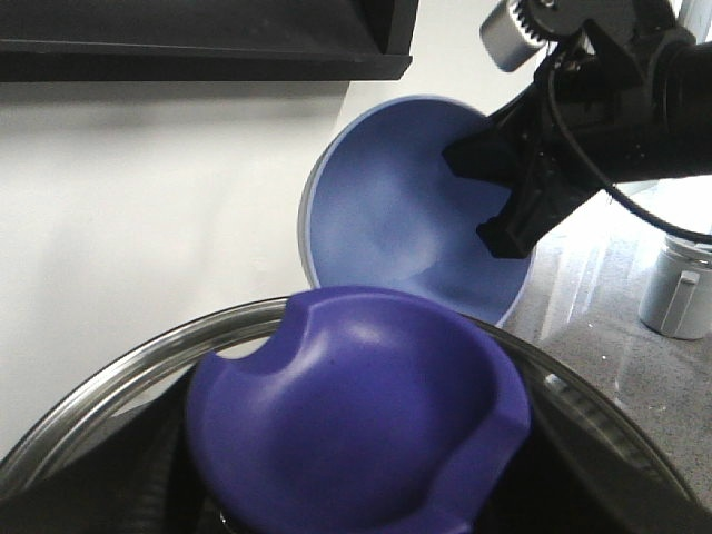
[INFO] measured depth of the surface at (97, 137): 405 millimetres
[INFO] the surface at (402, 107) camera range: 301 millimetres
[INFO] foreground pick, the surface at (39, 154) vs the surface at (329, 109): The surface at (39, 154)
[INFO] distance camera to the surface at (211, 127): 470 millimetres
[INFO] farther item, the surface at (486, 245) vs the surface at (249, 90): The surface at (249, 90)
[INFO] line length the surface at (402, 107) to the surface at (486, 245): 90 millimetres
